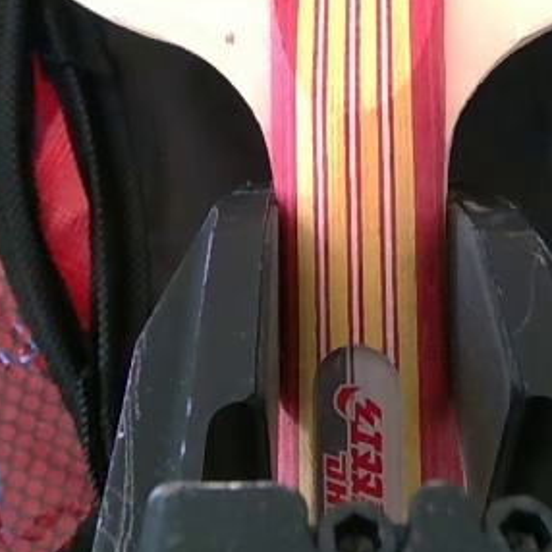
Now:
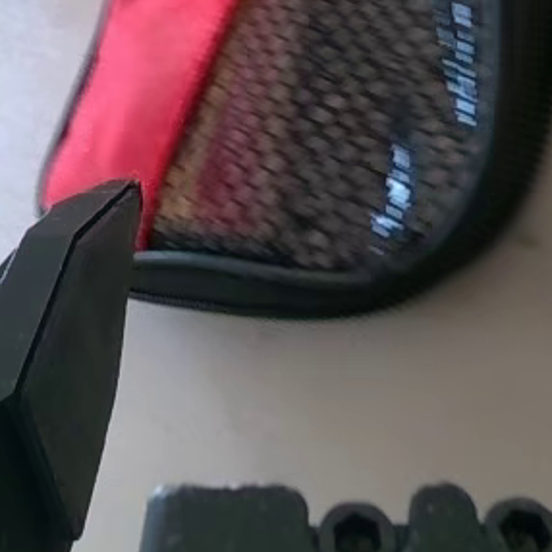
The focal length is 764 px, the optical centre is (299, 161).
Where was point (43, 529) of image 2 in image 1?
on the gripper
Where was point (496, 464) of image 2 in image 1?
out of view
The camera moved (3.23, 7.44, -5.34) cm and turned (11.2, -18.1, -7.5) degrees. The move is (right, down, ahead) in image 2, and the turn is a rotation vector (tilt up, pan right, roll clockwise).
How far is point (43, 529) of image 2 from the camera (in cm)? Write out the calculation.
Match in image 1: it moves with the camera, so can't triangulate
Estimated depth ≈ 8.4 cm
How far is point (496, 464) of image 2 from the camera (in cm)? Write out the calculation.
Match in image 1: out of view, so can't triangulate
Estimated depth ≈ 12.6 cm
